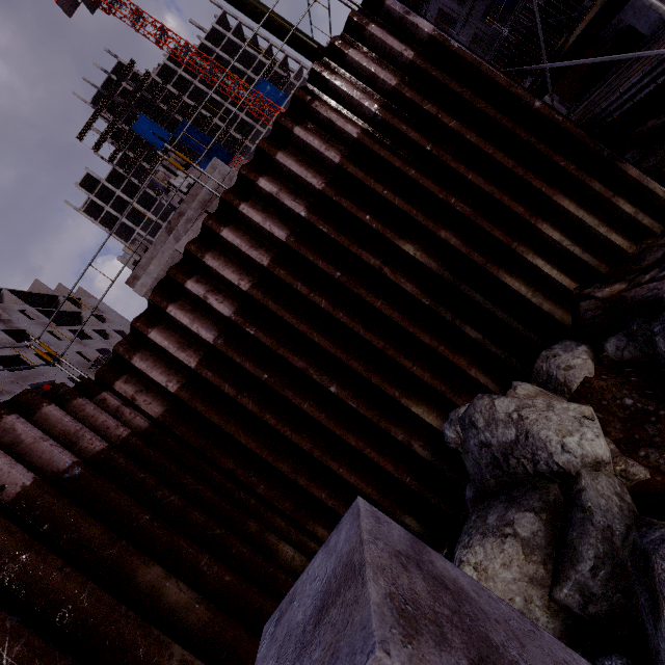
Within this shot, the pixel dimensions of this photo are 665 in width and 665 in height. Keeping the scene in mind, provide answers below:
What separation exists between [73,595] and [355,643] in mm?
3189

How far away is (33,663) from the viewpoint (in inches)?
85.0

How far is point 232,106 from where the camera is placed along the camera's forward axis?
71.2 m

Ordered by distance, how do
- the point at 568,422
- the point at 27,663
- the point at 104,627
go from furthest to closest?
the point at 568,422, the point at 104,627, the point at 27,663

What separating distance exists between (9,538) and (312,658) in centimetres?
326

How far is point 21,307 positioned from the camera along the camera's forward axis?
38.0 meters

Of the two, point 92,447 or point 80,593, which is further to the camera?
point 92,447

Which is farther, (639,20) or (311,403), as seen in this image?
(639,20)

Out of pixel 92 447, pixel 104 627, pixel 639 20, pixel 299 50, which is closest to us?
pixel 104 627

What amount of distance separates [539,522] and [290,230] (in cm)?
484

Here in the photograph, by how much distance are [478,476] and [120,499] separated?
13.1ft

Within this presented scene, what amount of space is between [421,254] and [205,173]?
12.6 feet

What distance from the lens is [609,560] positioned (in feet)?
8.18

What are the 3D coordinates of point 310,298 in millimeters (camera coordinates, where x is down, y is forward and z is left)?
(-538, 5293, 356)

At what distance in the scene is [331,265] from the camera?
5316mm

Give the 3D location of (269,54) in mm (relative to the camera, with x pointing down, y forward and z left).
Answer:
(-59613, 71312, 13483)

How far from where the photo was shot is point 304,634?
0.93 m

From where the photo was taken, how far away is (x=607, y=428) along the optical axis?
134 inches

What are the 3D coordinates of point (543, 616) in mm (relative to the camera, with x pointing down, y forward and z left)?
(2265, 2650, -1685)

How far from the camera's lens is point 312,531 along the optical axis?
5.30 m

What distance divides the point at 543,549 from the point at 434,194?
15.5 feet

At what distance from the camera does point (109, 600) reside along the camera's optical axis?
2.74m

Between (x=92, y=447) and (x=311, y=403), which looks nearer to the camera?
(x=92, y=447)
